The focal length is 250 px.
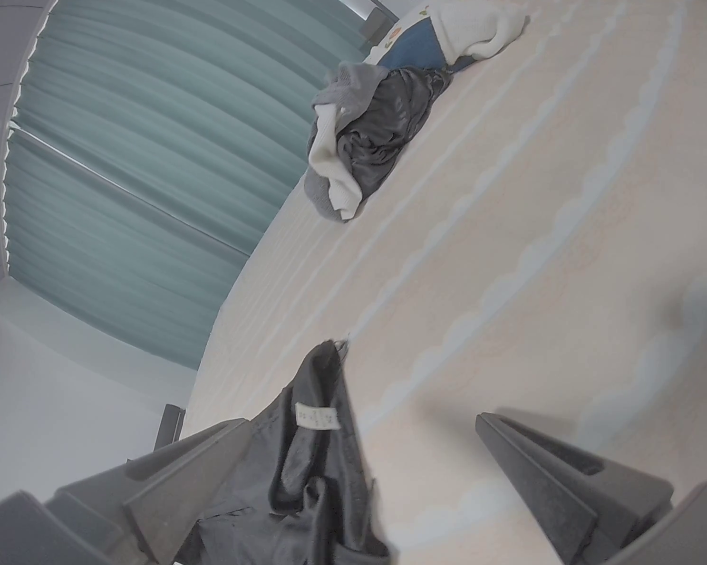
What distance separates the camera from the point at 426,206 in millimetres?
210

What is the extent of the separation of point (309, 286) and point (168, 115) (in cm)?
167.3

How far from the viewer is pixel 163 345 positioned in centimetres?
207.8

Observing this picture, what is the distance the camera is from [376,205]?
0.293 metres

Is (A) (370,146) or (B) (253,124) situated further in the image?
(B) (253,124)

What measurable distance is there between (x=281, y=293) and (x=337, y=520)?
1.250 feet

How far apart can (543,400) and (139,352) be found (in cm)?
309.0

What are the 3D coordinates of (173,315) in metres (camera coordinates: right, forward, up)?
(-1.634, 1.925, -0.276)

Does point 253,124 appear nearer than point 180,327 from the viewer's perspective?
Yes

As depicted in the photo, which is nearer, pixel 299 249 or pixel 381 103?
pixel 381 103

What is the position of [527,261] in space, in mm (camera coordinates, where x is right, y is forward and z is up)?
(91, 113, 12)

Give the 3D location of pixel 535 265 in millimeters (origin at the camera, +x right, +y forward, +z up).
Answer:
(93, 108, 10)

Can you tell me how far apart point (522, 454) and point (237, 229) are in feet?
6.145

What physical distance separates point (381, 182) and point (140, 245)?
205.8 cm

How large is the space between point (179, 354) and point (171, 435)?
0.826m

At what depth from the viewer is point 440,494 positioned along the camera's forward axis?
88 mm

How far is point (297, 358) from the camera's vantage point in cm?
27.1

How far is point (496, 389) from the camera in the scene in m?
0.097

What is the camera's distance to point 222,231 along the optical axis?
1.635m

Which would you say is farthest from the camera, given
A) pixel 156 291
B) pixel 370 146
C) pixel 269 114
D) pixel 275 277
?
pixel 156 291

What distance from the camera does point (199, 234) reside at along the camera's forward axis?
160.8 cm

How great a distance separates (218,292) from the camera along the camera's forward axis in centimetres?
190.8

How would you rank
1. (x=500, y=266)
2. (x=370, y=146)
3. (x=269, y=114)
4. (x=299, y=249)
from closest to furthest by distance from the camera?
(x=500, y=266), (x=370, y=146), (x=299, y=249), (x=269, y=114)
